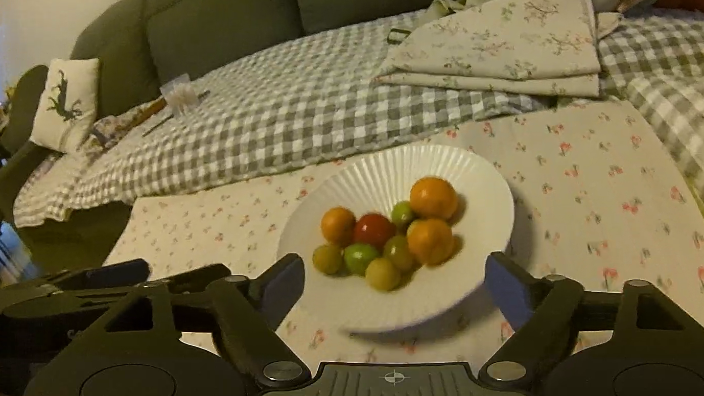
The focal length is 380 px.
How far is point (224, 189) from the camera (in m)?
0.54
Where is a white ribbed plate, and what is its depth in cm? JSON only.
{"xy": [382, 180], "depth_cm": 39.6}
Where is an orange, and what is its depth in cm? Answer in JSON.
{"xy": [433, 198], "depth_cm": 32.2}
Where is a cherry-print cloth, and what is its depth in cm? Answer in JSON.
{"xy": [609, 212], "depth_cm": 28.4}
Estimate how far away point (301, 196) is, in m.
0.45
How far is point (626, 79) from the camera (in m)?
0.40
